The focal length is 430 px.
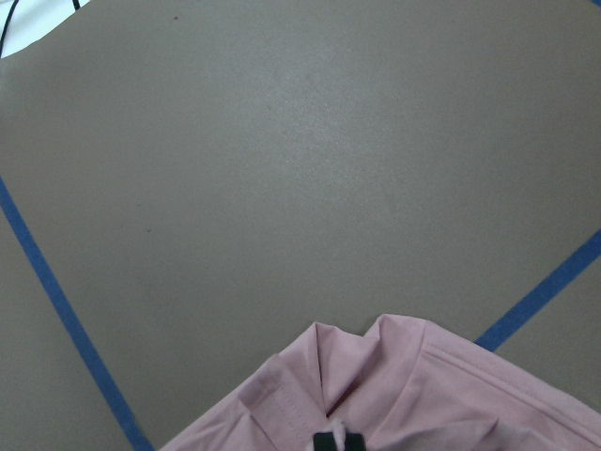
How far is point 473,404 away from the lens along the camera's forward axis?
223mm

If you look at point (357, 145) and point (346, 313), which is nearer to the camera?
point (346, 313)

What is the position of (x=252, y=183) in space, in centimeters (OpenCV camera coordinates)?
(-3.3, -2.7, 28.8)

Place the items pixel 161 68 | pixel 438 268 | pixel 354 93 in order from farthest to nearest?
1. pixel 161 68
2. pixel 354 93
3. pixel 438 268

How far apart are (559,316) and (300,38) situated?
24.9 centimetres

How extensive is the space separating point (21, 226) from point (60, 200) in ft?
0.111

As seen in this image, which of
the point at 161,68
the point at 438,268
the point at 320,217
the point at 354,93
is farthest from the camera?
the point at 161,68

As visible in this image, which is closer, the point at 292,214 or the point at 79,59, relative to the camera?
the point at 292,214

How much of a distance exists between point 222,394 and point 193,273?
0.245 ft

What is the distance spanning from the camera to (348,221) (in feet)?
0.870

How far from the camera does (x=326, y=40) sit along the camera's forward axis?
315 millimetres

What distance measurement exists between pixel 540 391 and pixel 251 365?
0.503 ft

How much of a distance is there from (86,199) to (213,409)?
171mm

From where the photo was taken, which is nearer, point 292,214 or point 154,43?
point 292,214

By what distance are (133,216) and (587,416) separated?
0.287 metres

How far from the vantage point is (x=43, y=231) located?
30.7 cm

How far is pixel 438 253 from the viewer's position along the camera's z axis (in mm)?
250

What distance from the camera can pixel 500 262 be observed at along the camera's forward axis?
0.244 m

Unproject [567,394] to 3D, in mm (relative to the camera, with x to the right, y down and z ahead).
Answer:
(134, 85, 217)

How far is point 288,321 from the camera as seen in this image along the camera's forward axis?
0.255 meters

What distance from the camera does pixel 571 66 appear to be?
275 mm

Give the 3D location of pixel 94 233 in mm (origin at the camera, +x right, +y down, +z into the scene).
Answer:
(-142, 6, 298)

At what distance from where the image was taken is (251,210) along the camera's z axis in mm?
282
